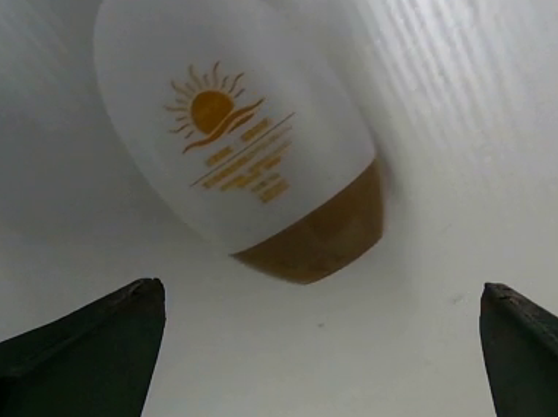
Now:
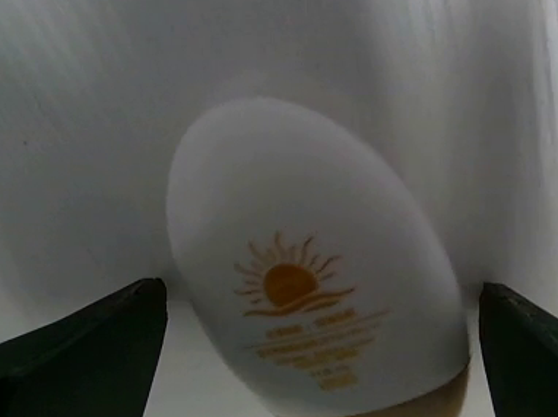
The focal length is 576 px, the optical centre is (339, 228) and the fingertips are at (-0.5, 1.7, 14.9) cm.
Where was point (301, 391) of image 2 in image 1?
[246, 214]
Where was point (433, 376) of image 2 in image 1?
[351, 163]
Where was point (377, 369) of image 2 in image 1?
[301, 169]
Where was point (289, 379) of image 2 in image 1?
[235, 204]
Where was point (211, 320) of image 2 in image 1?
[155, 169]
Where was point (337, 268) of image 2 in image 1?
[245, 84]
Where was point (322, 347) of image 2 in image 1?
[252, 161]
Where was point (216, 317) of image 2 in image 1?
[160, 164]
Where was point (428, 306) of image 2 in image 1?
[324, 99]
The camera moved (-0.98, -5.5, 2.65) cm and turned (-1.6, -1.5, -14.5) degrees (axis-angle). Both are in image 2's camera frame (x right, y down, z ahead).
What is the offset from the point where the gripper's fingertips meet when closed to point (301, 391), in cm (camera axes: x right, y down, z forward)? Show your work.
Same point in image 1: (246, 214)
Lens distortion: small
Corrected for the turn = (246, 214) rotated by (1.6, 1.5, 14.5) degrees = (270, 177)
Shift in y = 177 - 391 = -214 px
Pixels from centre = 177 - 228 = -51 px
Depth = (focal length * move down - pixels from centre * move ahead) / shift = (576 * (-5.5) - (-51) * 2.65) / (-214) = (-3168 - (-135.15)) / (-214) = -3032.85 / (-214) = 14.2 cm
Right of the camera = (x - centre x) * depth / focal length = (301 - 339) * 14.2 / 576 = -0.9 cm
Down from the camera = (y - centre y) * depth / focal length = (391 - 228) * 14.2 / 576 = 4.0 cm
Offset = (right, down, depth) - fingertips = (-0.9, 4.0, 14.2) - (-0.5, 1.7, 14.9) = (-0.4, 2.3, -0.7) cm
Between the fingers? yes
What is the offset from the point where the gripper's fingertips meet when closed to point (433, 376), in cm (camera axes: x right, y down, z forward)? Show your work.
Same point in image 1: (351, 163)
Lens distortion: small
Corrected for the turn = (351, 163) rotated by (1.6, 1.5, 14.5) degrees = (384, 154)
Shift in y = 154 - 376 = -222 px
Pixels from centre = 154 - 228 = -74 px
Depth = (focal length * move down - pixels from centre * move ahead) / shift = (576 * (-5.5) - (-74) * 2.65) / (-222) = (-3168 - (-196.1)) / (-222) = -2971.9 / (-222) = 13.4 cm
Right of the camera = (x - centre x) * depth / focal length = (433 - 339) * 13.4 / 576 = 2.2 cm
Down from the camera = (y - centre y) * depth / focal length = (376 - 228) * 13.4 / 576 = 3.4 cm
Offset = (right, down, depth) - fingertips = (2.2, 3.4, 13.4) - (-0.5, 1.7, 14.9) = (2.7, 1.7, -1.5) cm
Between the fingers? maybe
